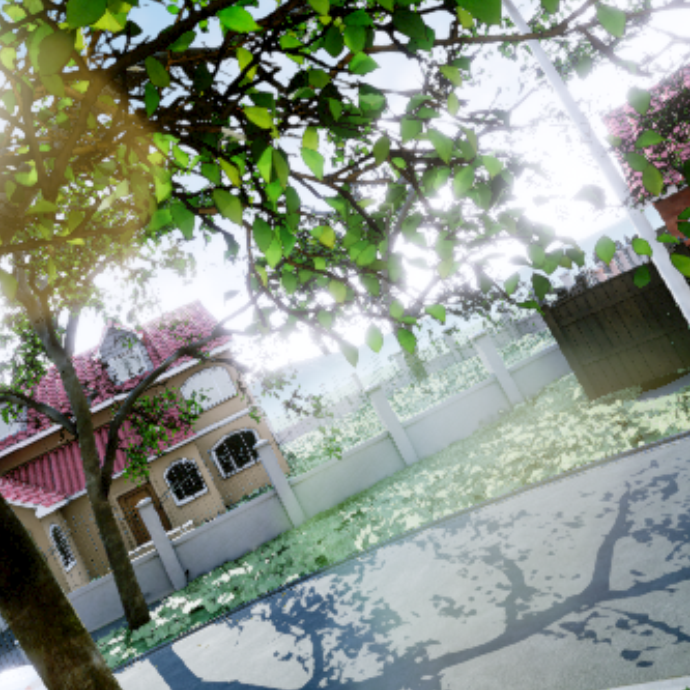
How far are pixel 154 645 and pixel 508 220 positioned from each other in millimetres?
13508

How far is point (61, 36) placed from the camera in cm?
145

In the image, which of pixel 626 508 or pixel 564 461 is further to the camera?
pixel 564 461

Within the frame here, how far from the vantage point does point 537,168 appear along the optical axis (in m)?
3.26

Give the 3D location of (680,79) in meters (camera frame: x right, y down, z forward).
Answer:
(5.60, -4.59, 12.60)

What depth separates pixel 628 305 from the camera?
643 inches

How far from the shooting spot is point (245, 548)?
1841 centimetres

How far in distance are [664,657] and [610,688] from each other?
567 mm

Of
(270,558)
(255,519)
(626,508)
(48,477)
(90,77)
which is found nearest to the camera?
(90,77)

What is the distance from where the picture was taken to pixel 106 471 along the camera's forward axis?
50.5ft

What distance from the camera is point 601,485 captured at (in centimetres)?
1168

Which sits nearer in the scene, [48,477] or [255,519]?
[255,519]

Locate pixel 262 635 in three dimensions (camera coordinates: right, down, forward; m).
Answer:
(-1.52, 5.03, 11.57)

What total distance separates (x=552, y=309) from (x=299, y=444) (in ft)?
83.4

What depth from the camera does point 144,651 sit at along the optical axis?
13.7 m

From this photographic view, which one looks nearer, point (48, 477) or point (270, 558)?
point (270, 558)

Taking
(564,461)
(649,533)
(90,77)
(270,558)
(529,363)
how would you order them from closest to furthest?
(90,77)
(649,533)
(564,461)
(270,558)
(529,363)

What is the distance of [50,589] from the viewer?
14.9 feet

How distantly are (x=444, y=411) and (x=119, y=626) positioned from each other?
1083 cm

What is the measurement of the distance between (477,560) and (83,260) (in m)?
10.5

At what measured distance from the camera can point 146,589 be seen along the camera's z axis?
17568 millimetres

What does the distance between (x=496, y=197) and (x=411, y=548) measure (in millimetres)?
11090

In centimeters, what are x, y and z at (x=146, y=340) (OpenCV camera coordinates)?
(-954, -19, 3027)
